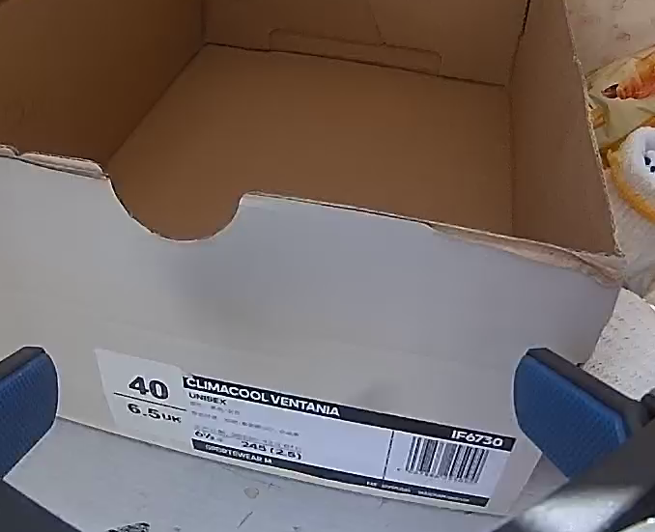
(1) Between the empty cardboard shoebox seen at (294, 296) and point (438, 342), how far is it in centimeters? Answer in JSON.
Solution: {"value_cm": 3.8}
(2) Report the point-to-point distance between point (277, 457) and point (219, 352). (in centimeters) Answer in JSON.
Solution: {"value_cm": 5.0}
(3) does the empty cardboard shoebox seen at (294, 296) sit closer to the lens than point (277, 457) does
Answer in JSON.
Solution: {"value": true}
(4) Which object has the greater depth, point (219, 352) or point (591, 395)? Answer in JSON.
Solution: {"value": "point (219, 352)"}
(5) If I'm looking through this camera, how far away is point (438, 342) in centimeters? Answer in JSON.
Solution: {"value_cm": 18.2}
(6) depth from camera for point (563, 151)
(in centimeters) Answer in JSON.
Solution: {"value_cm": 24.2}
